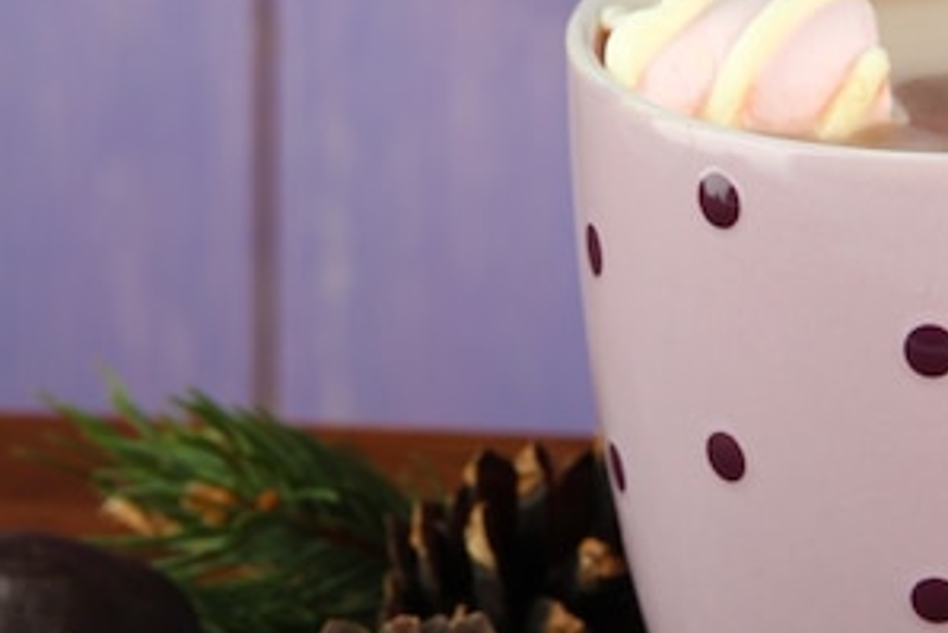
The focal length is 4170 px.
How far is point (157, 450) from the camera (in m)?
0.554
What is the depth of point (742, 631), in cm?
45.1
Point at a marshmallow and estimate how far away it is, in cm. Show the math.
Location: (758, 55)
Edge pixels: (609, 36), (889, 74)
Size in the image = √((889 − 609)² + (74 − 36)²) = 283 px
Physical size ≈ 3.0 cm
Distance = focal length × physical size ÷ size in the image = 4170 × 3.0 ÷ 283 = 44.2 cm
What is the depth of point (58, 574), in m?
0.504
